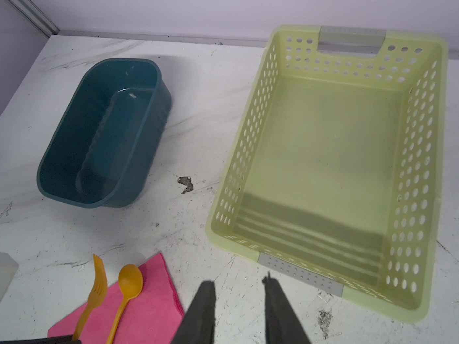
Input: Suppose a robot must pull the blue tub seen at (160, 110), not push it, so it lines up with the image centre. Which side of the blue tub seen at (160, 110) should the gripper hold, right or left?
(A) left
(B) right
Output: B
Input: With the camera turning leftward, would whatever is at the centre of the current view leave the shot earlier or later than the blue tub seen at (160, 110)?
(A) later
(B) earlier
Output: B
